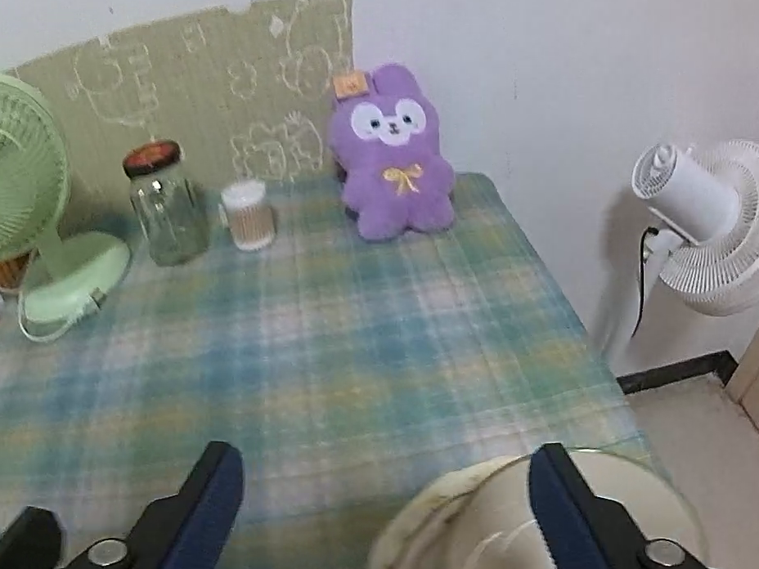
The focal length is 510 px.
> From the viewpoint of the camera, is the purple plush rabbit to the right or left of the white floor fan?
left
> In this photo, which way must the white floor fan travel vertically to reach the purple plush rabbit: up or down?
up
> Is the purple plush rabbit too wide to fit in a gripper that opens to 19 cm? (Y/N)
N
